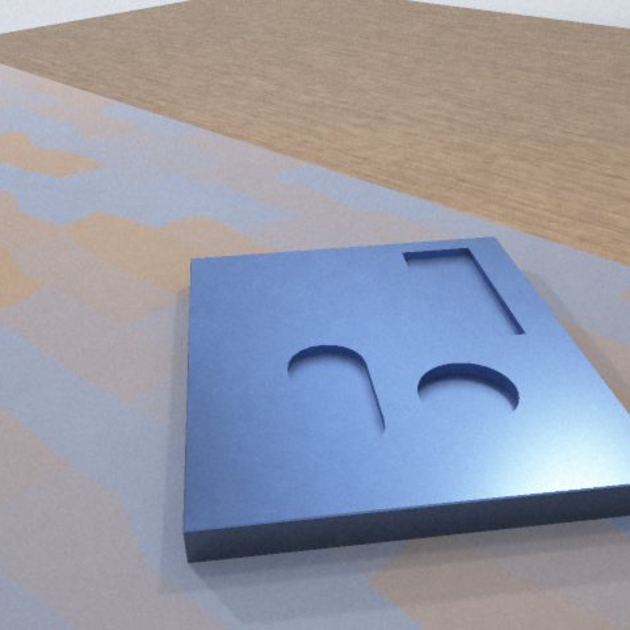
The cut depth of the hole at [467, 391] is 5 mm.
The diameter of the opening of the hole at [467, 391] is 37 mm.
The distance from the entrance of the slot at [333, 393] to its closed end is 4 mm.
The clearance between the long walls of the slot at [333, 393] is 31 mm.
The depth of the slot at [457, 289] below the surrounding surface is 4 mm.
